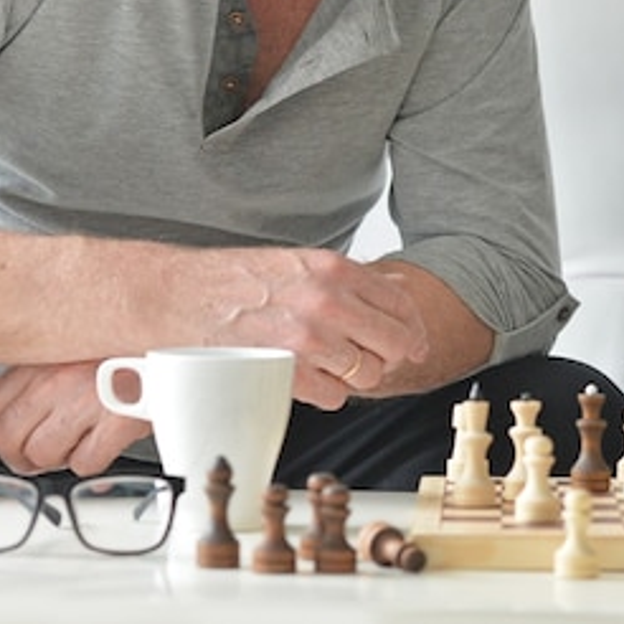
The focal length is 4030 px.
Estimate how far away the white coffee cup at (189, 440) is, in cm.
217.2
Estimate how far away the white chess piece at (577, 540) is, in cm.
208.2
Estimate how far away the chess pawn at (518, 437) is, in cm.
226.8
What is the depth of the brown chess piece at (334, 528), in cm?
208.7
